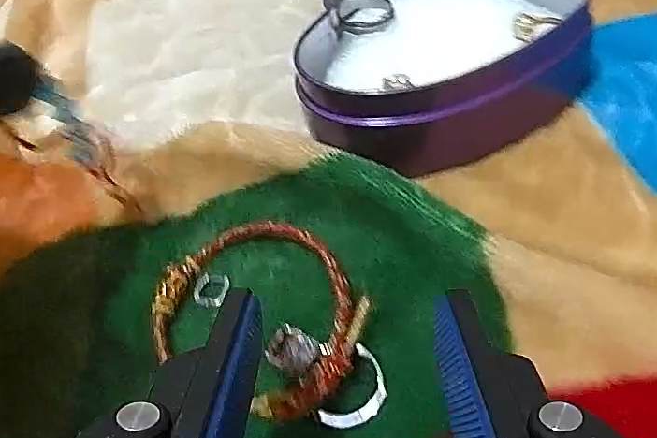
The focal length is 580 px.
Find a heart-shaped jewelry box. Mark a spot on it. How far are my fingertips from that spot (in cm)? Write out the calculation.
Where the fingertips would meet: at (344, 325), depth: about 12.9 cm
Heart-shaped jewelry box: at (417, 131), depth: about 16.4 cm
Forward = object depth - fingertip depth = 16.4 - 12.9 = 3.5 cm
Right of the fingertips: about 2.1 cm
Down from the fingertips: about -4.6 cm
Distance = sqrt(forward^2 + right^2 + down^2) = sqrt(3.5^2 + 2.1^2 + (-4.6)^2) = 6.1 cm
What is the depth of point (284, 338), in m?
0.143
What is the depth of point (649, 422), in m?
0.108
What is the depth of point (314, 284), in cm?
15.5
